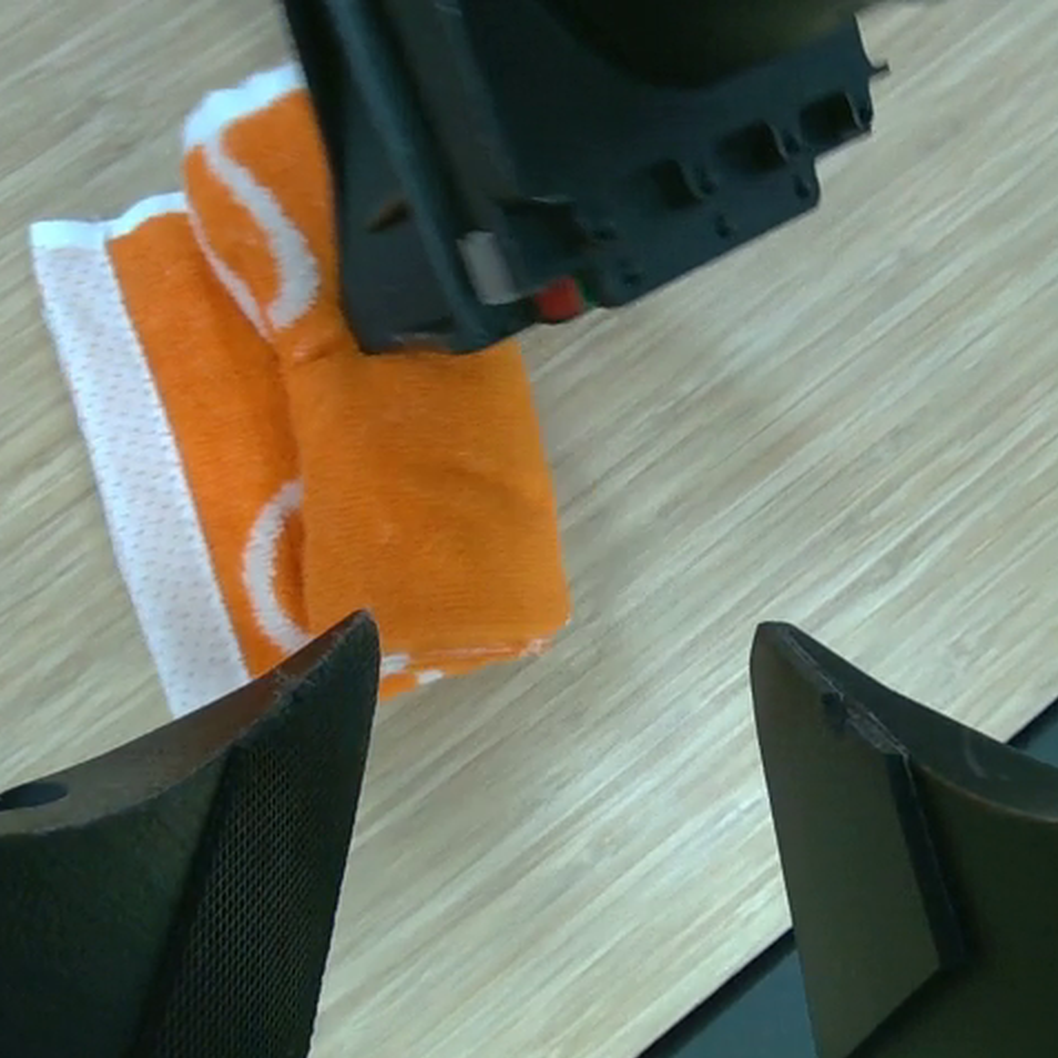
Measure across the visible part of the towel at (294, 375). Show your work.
Actual size ≈ 13.5 cm
Endpoints: (211, 95), (389, 694)
Size in pixels = sqrt((389 - 211)^2 + (694 - 95)^2) = 625 px
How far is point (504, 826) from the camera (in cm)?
23.2
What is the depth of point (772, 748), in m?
0.137
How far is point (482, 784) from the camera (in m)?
0.231
